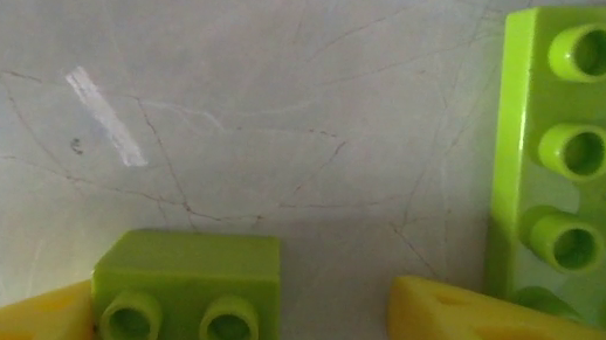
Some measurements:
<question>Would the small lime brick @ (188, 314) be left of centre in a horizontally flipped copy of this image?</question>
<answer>no</answer>
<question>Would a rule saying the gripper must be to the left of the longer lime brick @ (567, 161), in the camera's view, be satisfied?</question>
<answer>yes</answer>
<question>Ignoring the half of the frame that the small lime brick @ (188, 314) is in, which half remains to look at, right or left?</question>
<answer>right</answer>
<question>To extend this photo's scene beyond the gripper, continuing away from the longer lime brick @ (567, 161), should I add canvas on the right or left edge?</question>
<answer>left</answer>
